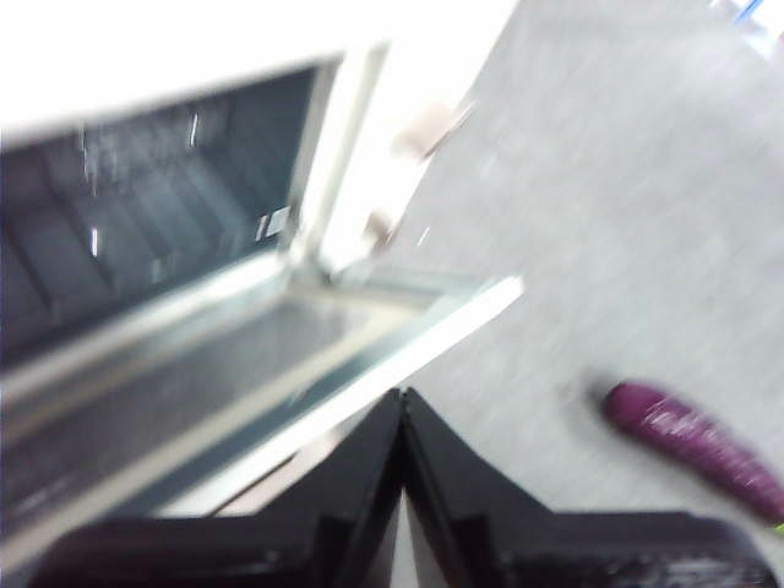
The gripper's remaining advance to be level with the eggplant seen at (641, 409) is 21.4 centimetres.
In this image, the eggplant sits on the gripper's right.
